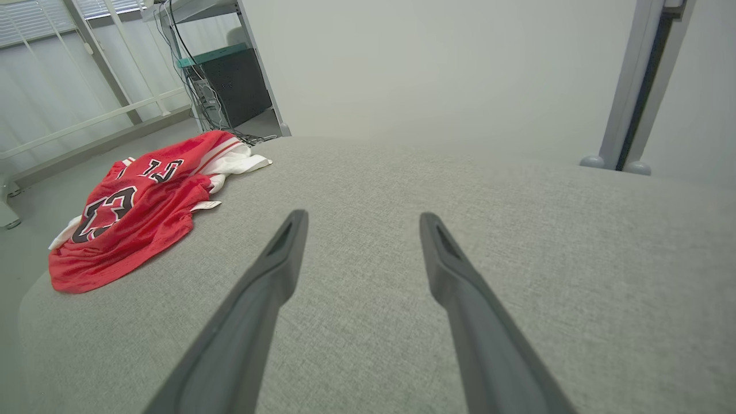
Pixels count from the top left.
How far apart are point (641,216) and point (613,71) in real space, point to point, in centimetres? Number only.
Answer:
37.0
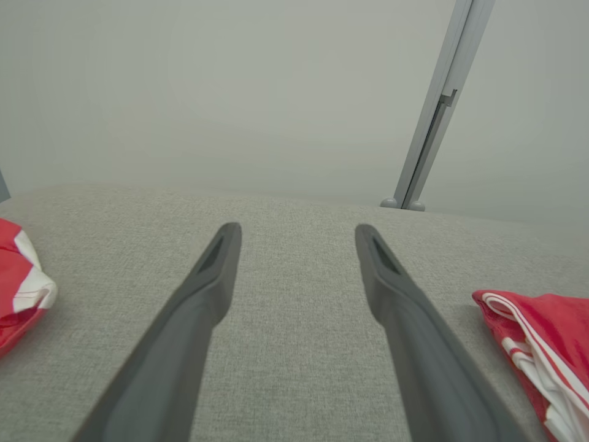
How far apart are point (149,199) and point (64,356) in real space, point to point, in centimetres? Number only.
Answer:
22.4
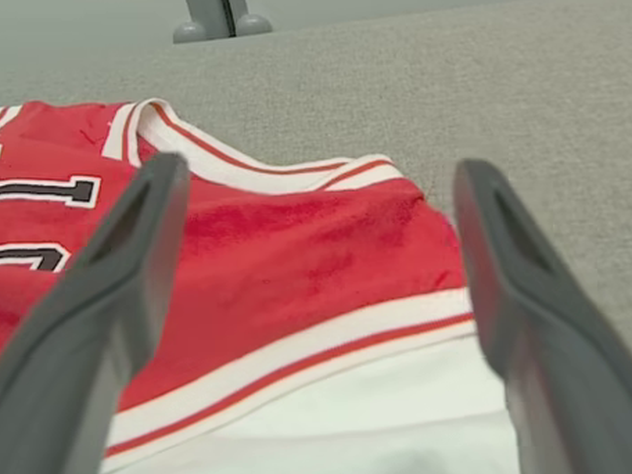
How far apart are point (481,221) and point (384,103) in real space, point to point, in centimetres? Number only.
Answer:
25.6
